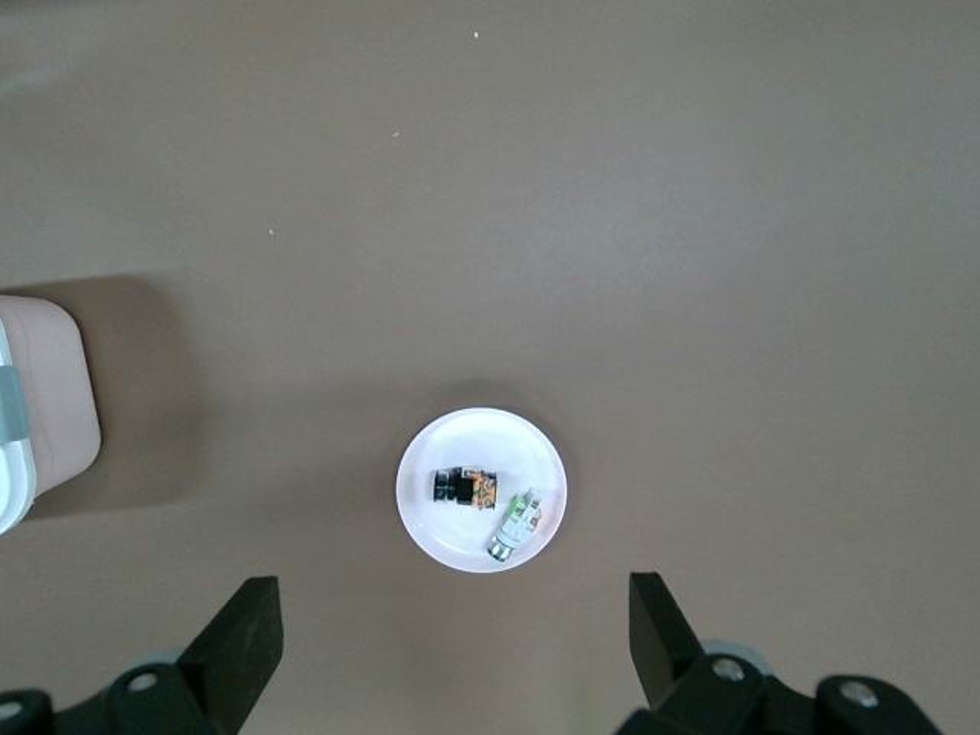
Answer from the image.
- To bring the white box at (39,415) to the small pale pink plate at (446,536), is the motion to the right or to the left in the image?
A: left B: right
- B
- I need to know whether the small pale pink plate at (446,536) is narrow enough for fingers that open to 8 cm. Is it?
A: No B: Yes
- A
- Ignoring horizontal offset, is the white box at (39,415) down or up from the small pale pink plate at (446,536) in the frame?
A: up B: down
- A
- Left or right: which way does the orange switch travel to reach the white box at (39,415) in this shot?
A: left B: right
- A
